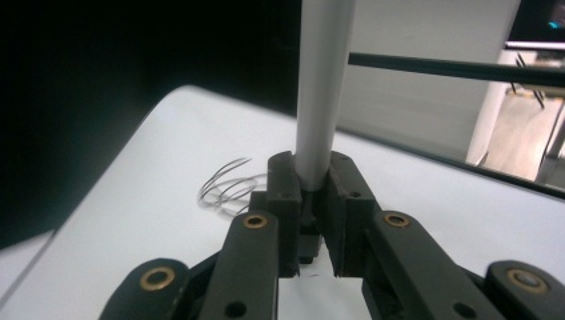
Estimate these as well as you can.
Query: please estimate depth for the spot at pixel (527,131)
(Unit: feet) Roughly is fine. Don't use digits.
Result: Nine feet
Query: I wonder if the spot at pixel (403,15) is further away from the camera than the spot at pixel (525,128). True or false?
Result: False
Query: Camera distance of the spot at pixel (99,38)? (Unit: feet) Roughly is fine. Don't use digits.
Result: Three feet
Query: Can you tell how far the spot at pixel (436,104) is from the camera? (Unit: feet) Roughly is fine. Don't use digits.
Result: Five feet
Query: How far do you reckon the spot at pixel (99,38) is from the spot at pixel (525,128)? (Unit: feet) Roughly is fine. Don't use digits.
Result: Eleven feet
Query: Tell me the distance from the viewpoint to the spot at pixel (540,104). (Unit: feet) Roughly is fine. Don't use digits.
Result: Eleven feet
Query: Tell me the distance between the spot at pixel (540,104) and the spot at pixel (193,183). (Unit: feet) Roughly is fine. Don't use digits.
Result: Fourteen feet
